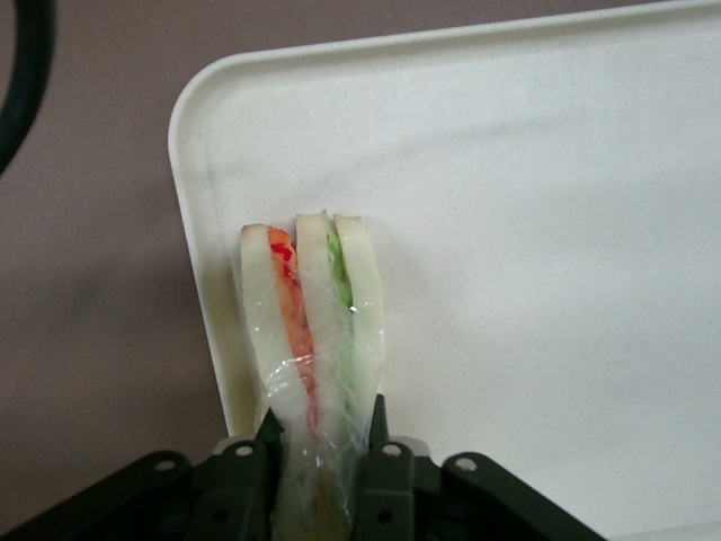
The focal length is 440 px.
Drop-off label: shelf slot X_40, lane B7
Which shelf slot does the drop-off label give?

Shelf slot X_40.

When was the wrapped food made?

The photo can't tell me that.

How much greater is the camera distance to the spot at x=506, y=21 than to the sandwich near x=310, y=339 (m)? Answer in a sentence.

The extra depth of the spot at x=506, y=21 over the sandwich near x=310, y=339 is 0.037 meters.

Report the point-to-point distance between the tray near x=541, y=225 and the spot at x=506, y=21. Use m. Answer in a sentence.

The tray near x=541, y=225 and the spot at x=506, y=21 are 0.084 meters apart.

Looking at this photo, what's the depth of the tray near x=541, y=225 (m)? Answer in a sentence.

The tray near x=541, y=225 has a depth from the camera of 0.188 meters.

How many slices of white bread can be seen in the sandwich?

Three slices.

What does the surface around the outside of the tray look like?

It is a plain, dull brownish surface.

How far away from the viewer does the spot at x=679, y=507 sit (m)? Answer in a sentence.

The spot at x=679, y=507 is at a depth of 0.219 meters.

